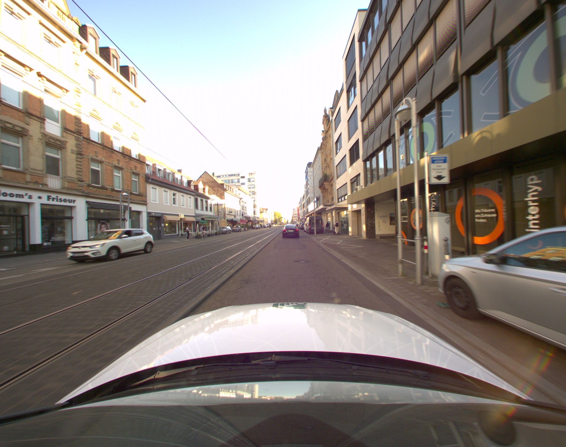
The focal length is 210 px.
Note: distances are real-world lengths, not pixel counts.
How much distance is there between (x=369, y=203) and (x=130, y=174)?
2407cm

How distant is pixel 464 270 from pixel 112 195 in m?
25.5

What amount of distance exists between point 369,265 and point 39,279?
33.9 ft

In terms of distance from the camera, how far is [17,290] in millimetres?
5284

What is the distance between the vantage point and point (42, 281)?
619cm

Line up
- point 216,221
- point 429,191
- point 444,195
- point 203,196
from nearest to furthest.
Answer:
point 444,195 < point 429,191 < point 203,196 < point 216,221

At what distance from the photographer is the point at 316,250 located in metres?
11.6

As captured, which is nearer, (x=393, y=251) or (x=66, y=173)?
(x=393, y=251)

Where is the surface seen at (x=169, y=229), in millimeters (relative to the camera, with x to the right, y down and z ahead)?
(-17851, 1089, 32257)

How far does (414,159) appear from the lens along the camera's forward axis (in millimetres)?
5001

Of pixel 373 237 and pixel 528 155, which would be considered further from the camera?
pixel 373 237

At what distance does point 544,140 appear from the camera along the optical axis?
4.37 m

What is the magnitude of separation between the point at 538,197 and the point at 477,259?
6079 millimetres

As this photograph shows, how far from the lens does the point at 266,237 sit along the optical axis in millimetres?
22151

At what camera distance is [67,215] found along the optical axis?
16302mm

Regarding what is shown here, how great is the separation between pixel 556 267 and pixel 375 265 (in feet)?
16.5

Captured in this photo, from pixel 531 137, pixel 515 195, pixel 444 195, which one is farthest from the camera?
pixel 444 195

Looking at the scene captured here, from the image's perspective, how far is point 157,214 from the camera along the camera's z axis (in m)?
26.3

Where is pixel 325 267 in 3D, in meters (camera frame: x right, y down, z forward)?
(1.33, 1.51, 7.27)

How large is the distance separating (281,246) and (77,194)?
53.1 ft

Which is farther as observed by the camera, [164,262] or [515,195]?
[164,262]

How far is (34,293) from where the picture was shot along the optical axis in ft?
16.3

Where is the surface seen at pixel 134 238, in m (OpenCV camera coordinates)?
(-8.69, 0.91, 12.03)
